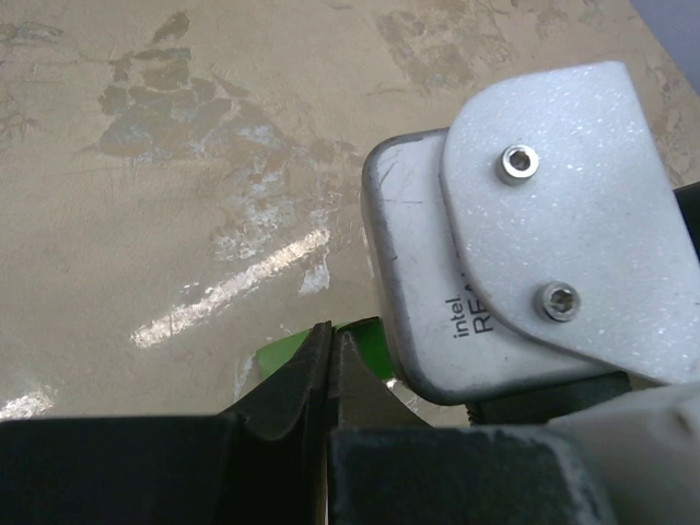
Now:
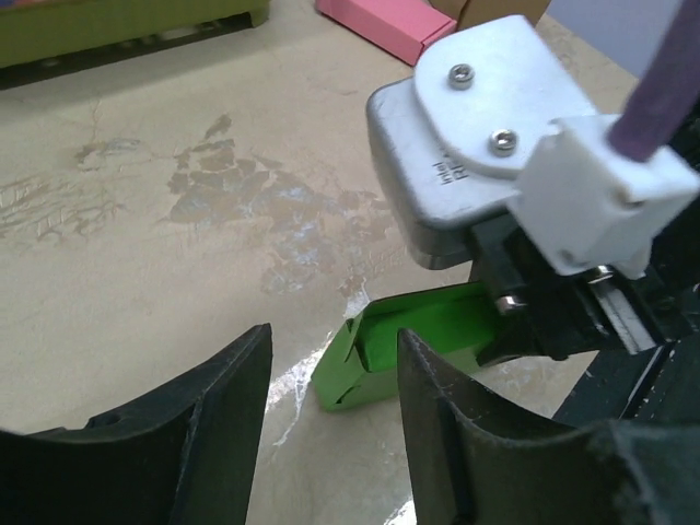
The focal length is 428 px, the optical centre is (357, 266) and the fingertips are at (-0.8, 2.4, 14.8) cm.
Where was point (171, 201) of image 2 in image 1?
[102, 124]
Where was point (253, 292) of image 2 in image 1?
[197, 255]
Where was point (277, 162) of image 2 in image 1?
[242, 89]
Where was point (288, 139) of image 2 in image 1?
[259, 59]
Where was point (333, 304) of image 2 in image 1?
[288, 277]
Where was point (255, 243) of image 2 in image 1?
[205, 192]
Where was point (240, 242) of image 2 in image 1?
[186, 189]
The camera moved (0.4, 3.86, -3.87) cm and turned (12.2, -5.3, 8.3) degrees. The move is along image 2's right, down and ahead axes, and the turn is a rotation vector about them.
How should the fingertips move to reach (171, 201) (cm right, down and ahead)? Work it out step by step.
In image 1: (102, 124)
Lens distortion: small
With the camera's turn undone = (102, 124) rotated by (-12.2, 5.3, -8.3) degrees = (151, 256)
Disparity in y = 256 − 201 = 55 px
Pixels from centre = 256 − 266 = -10 px
Depth = (focal length × move down − pixels from centre × move ahead) ÷ disparity = (428 × 3.86 − (-10) × (-3.87)) ÷ 55 = (1652.08 − 38.7) ÷ 55 = 1613.38 ÷ 55 = 29.3 cm
Right of the camera = (x − centre x) × depth ÷ focal length = (171 − 357) × 29.3 ÷ 428 = -12.7 cm
Down from the camera = (y − centre y) × depth ÷ focal length = (201 − 266) × 29.3 ÷ 428 = -4.4 cm
From the fingertips = (right, down, depth) − fingertips = (-12.7, -4.4, 29.3) − (-0.8, 2.4, 14.8) = (-11.9, -6.8, 14.5) cm
Is that point where the fingertips would close? no
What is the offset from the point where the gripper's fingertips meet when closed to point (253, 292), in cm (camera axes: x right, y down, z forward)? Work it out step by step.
In image 1: (197, 255)
Lens distortion: small
With the camera's turn undone = (197, 255) rotated by (-12.2, 5.3, -8.3) degrees = (244, 366)
Disparity in y = 366 − 292 = 74 px
Pixels from centre = 366 − 266 = 100 px
Depth = (focal length × move down − pixels from centre × move ahead) ÷ disparity = (428 × 3.86 − 100 × (-3.87)) ÷ 74 = (1652.08 − (-387)) ÷ 74 = 2039.08 ÷ 74 = 27.6 cm
Right of the camera = (x − centre x) × depth ÷ focal length = (253 − 357) × 27.6 ÷ 428 = -6.7 cm
Down from the camera = (y − centre y) × depth ÷ focal length = (292 − 266) × 27.6 ÷ 428 = 1.7 cm
From the fingertips = (right, down, depth) − fingertips = (-6.7, 1.7, 27.6) − (-0.8, 2.4, 14.8) = (-5.9, -0.7, 12.8) cm
Is that point where the fingertips would close? no
